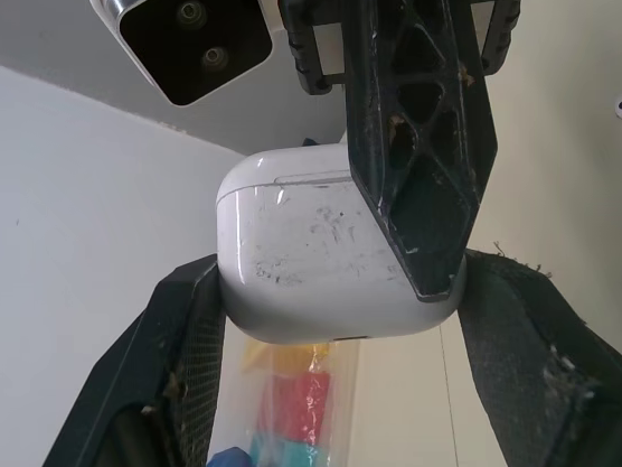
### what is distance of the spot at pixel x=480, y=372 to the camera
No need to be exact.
9 centimetres

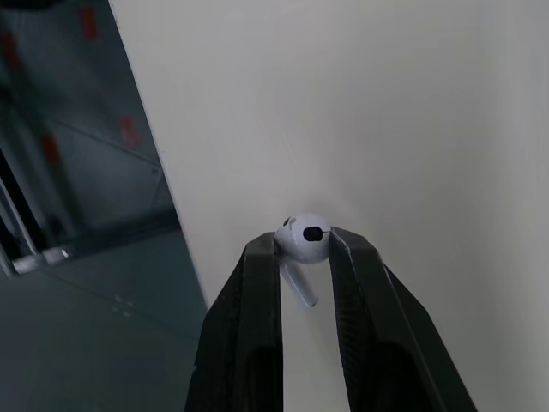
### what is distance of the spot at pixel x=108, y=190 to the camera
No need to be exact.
80 centimetres

